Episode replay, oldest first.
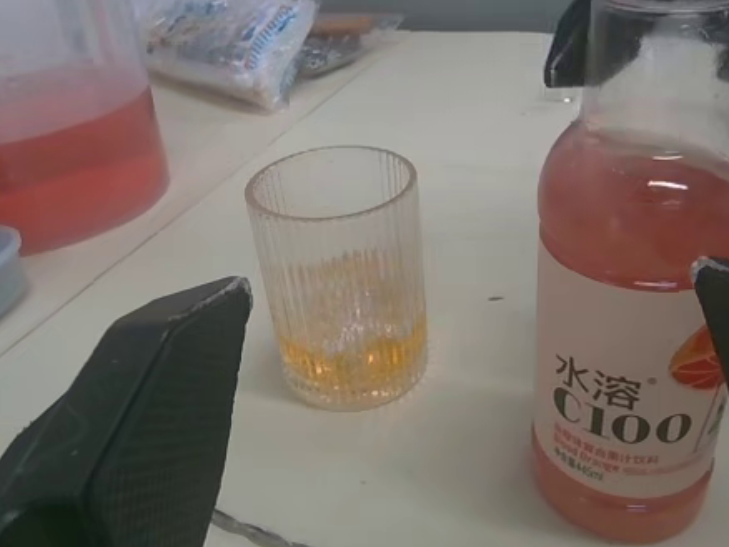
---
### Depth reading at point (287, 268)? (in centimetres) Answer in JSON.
{"result_cm": 25.4}

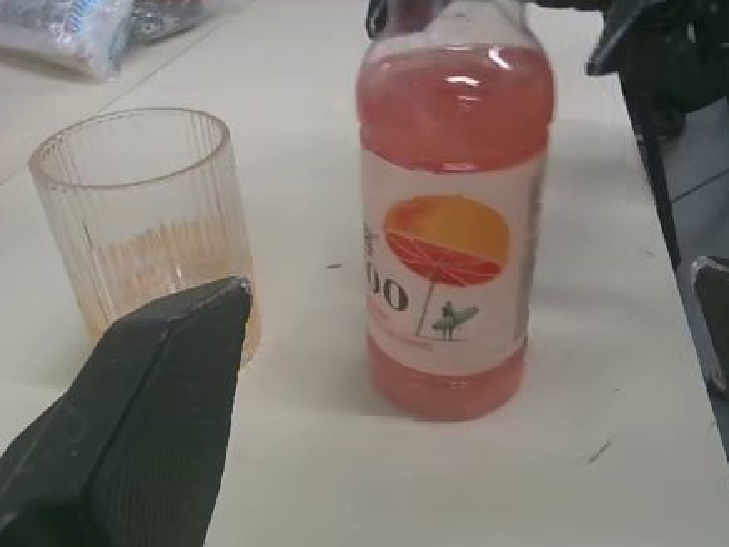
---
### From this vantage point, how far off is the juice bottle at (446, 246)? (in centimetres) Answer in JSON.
{"result_cm": 20.4}

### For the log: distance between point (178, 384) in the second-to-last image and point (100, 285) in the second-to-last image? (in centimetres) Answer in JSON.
{"result_cm": 34.3}

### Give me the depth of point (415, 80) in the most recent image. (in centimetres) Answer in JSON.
{"result_cm": 18.3}

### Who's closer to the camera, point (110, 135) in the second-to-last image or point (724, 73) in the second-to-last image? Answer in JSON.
{"result": "point (724, 73) in the second-to-last image"}

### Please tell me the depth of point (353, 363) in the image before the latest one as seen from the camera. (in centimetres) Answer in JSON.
{"result_cm": 27.2}

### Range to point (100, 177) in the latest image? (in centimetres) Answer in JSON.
{"result_cm": 25.9}

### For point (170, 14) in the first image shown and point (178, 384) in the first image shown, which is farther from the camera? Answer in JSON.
{"result": "point (170, 14) in the first image shown"}

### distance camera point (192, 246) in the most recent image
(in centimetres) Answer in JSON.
{"result_cm": 23.7}

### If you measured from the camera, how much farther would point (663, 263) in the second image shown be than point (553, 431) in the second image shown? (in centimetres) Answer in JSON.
{"result_cm": 7.4}

